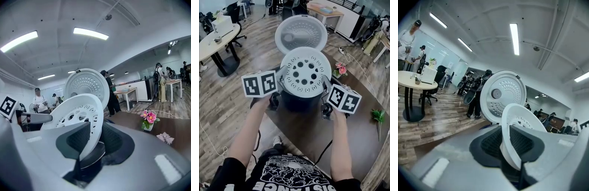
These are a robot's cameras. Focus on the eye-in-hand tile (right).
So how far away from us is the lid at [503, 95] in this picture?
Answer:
About 0.25 m.
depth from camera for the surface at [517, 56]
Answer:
About 2.73 m.
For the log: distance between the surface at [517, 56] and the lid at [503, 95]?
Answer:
About 3.59 m.
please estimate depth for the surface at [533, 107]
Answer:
About 4.47 m.
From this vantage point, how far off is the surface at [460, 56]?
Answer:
About 3.83 m.
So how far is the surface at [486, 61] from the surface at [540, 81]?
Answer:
About 3.84 m.
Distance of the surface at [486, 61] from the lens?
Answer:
About 3.91 m.
